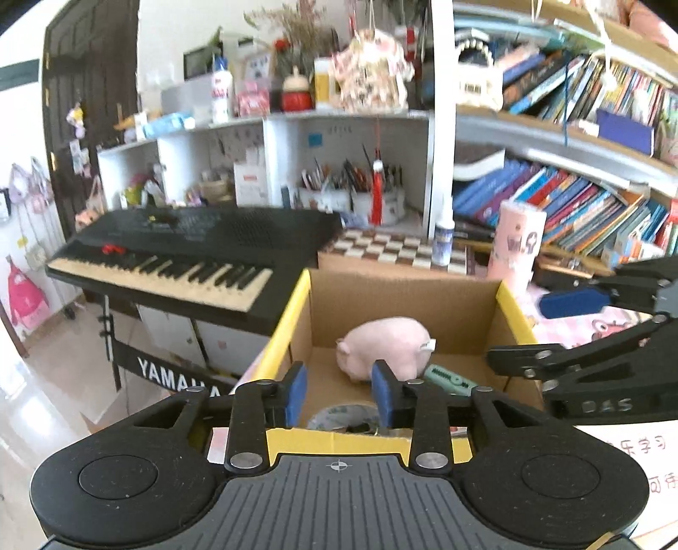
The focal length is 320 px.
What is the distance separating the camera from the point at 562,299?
0.563 feet

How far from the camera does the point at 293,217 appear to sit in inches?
27.55

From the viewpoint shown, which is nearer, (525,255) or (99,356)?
(525,255)

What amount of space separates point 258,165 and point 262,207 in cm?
12.6

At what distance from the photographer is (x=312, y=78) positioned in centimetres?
59.4

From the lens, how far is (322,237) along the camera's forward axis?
625mm

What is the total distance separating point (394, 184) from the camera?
30.95 inches

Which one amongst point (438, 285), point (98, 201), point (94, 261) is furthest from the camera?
point (98, 201)

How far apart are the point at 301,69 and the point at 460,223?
1.672 feet

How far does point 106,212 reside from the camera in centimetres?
91.1

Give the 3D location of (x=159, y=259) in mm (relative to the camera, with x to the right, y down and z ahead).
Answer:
(-410, -73, 631)

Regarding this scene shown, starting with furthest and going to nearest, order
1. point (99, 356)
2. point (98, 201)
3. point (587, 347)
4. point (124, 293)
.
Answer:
1. point (99, 356)
2. point (98, 201)
3. point (124, 293)
4. point (587, 347)

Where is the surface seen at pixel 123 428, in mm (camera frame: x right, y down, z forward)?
(-55, 35, 61)

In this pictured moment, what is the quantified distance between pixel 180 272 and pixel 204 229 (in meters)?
0.16

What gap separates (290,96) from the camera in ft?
1.99

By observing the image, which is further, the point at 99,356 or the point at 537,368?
the point at 99,356

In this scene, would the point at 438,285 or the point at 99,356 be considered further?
the point at 99,356

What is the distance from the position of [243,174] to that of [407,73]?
0.50 metres

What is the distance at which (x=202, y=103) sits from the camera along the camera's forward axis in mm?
799

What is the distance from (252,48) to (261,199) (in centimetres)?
52.3

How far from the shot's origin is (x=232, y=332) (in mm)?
1060

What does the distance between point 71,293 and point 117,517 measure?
101.44 inches

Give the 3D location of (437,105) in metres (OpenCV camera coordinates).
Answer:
(0.178, -0.343, 0.490)
